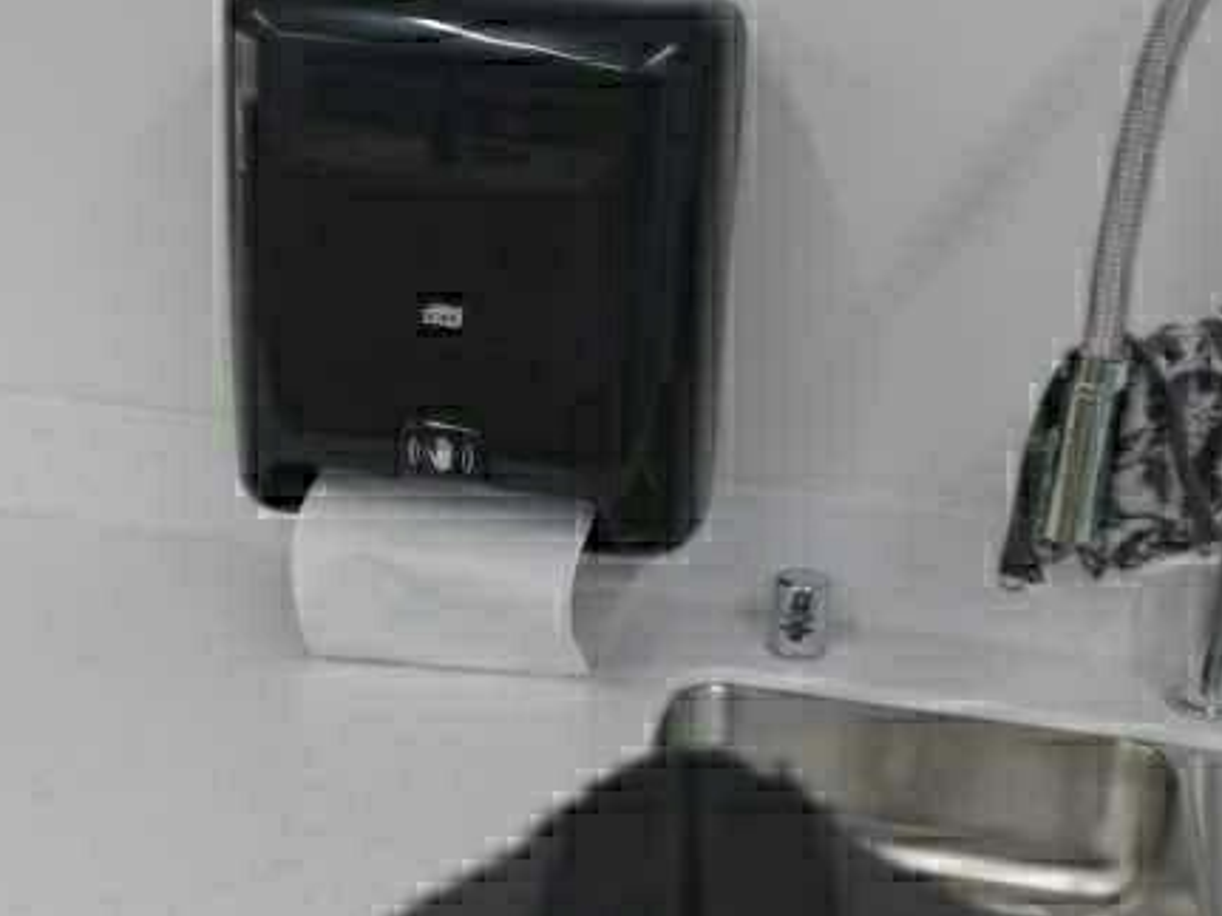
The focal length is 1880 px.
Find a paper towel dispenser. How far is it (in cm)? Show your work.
Pixel: (480, 182)
Endpoints: (233, 273), (724, 273)
Size in the image = 724 - 233 = 491 px
Actual size: about 30.1 cm
Depth = focal length * actual size / size in the image = 1880 * 30.1 / 491 = 115.3 cm
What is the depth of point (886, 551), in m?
1.332
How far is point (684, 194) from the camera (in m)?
1.103
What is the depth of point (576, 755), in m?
1.155
